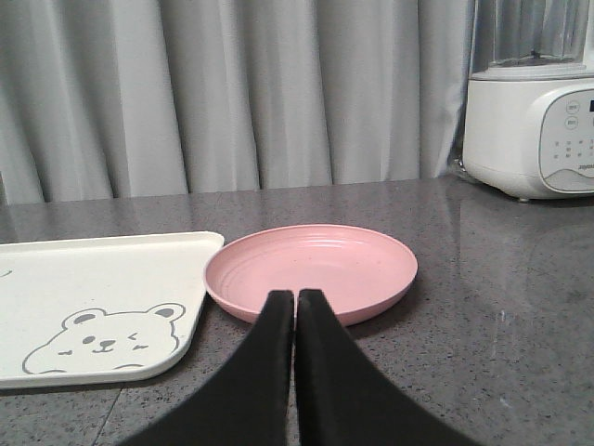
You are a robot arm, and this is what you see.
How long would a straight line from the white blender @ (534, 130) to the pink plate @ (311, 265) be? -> 34.4 centimeters.
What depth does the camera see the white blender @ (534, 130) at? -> 58.4 centimeters.
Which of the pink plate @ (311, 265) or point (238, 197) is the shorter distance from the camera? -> The pink plate @ (311, 265).
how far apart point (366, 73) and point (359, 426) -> 76.2 centimeters.
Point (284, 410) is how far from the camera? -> 6.8 centimeters.
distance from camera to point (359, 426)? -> 6.3 centimeters.
